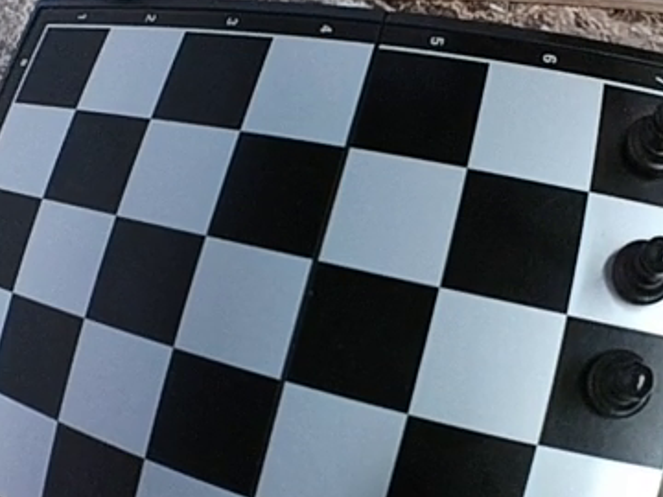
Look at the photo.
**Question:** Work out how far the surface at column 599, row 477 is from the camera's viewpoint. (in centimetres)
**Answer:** 13.1

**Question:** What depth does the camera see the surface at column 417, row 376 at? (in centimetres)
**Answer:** 14.8

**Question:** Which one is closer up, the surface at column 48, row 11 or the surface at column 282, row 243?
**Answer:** surface at column 282, row 243

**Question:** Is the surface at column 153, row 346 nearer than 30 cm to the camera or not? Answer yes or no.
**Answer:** yes

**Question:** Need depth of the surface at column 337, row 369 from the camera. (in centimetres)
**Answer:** 15.3

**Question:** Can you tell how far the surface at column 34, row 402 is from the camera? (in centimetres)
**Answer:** 17.3

